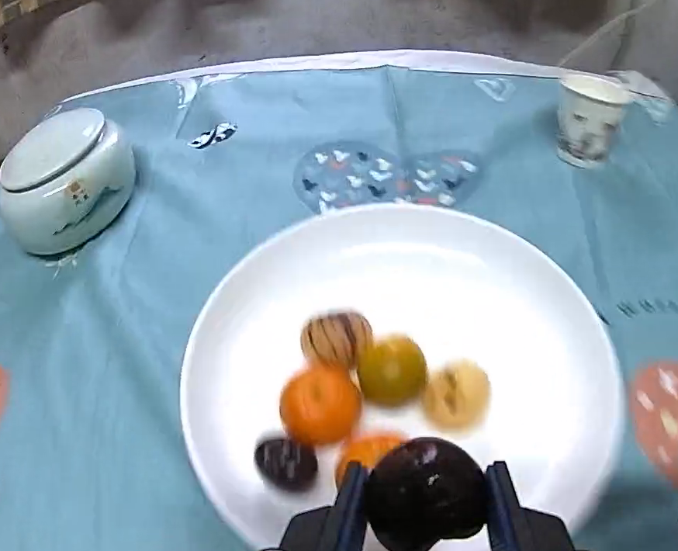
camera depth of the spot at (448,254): 331 millimetres
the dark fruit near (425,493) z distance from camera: 102 millimetres
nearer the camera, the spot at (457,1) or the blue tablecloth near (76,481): The blue tablecloth near (76,481)
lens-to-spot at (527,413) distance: 261 millimetres
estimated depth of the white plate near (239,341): 295 millimetres
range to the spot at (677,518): 209 millimetres
